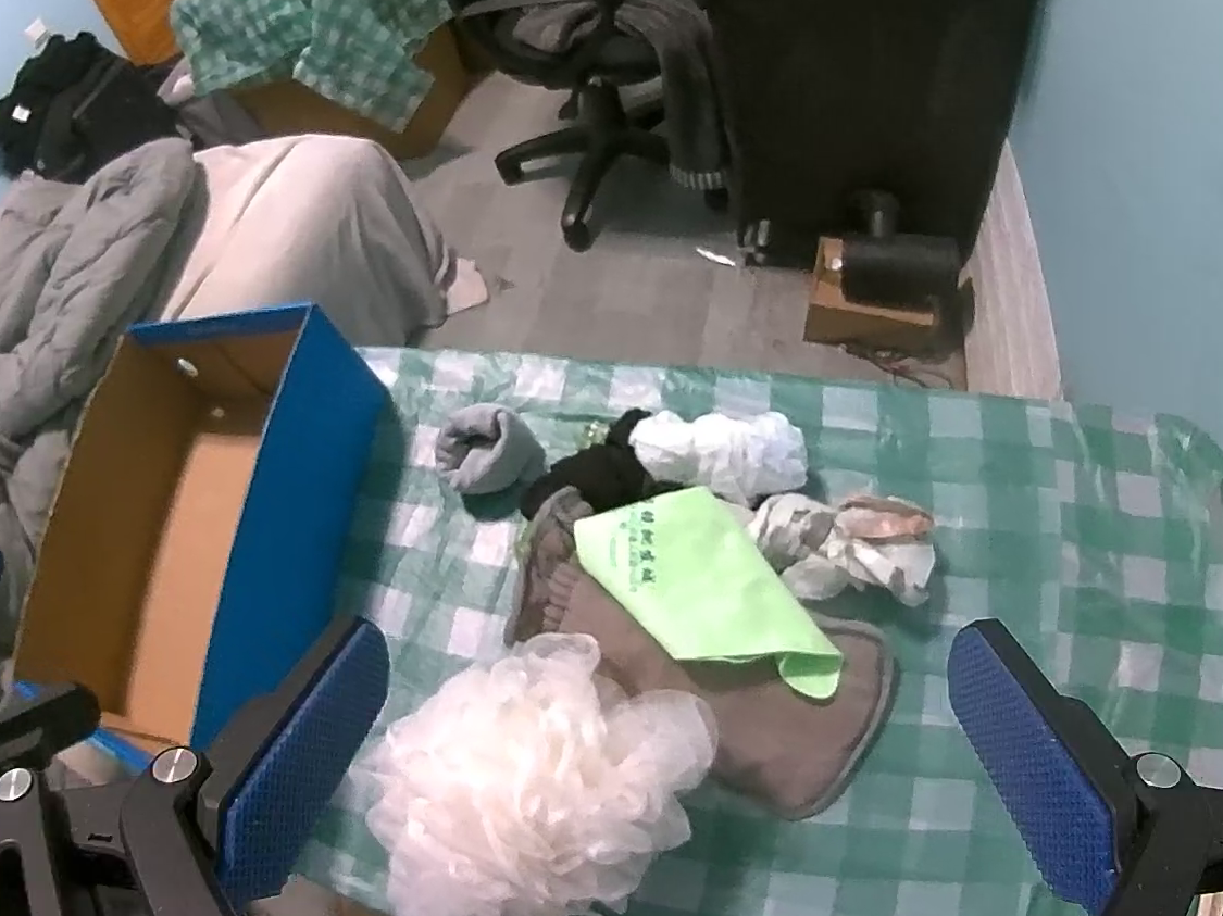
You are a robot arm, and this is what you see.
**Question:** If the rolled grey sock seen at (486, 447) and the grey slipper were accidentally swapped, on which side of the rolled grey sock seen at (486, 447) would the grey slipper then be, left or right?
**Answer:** Left

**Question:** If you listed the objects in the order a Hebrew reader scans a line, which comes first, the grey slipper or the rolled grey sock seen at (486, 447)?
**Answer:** The grey slipper

